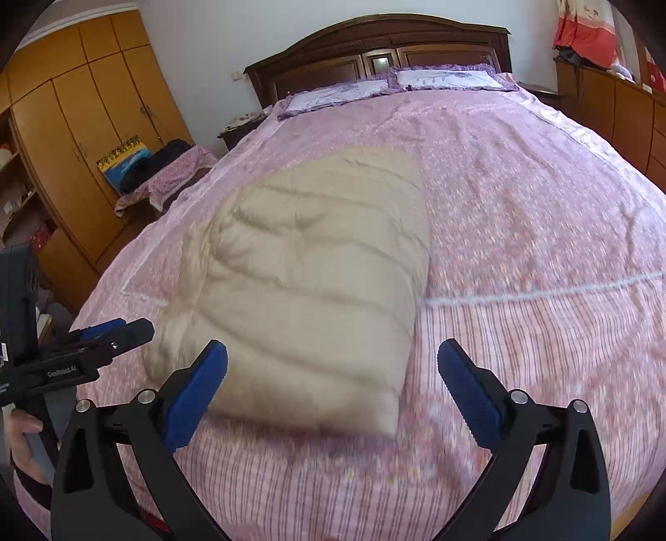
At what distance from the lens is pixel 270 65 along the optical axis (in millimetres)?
1478

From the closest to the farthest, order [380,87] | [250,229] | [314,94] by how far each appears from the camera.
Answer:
[250,229]
[380,87]
[314,94]

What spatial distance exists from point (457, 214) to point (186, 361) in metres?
0.347

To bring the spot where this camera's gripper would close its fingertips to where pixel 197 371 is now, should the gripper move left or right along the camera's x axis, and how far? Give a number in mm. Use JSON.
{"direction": "left", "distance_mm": 51}

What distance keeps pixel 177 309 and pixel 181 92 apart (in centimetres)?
262.1

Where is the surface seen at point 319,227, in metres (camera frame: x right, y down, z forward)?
(-0.010, -0.036, 0.200)

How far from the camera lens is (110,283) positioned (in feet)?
1.677

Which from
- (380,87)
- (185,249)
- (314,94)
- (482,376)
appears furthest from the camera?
(314,94)

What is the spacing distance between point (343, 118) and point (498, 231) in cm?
87.8

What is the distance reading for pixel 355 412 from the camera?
0.133 m

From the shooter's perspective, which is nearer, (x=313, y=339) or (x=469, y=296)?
(x=313, y=339)

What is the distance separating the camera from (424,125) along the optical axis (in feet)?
2.018

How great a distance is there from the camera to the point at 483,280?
0.229 meters

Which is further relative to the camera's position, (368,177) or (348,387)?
(368,177)

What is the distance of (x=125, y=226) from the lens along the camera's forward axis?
1.448 meters

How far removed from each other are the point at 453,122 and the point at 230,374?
0.789m

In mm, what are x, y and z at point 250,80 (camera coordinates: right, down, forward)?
(-661, -1579, 1602)

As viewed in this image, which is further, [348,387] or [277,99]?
[277,99]

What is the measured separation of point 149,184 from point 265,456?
1.653 meters

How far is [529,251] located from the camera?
23.0cm

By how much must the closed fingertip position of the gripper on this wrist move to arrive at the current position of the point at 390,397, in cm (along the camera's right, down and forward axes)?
(3.5, 4.0, 1.1)

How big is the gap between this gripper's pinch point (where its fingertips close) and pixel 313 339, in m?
0.026

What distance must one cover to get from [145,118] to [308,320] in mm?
2453

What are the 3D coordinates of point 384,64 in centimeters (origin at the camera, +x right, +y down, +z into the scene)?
(37.2, -144.3, 132.3)

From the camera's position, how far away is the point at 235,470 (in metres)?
0.170

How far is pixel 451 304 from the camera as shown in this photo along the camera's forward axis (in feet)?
0.729

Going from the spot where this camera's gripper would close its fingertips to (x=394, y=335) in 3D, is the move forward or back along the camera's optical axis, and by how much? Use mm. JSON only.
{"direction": "forward", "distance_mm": 31}
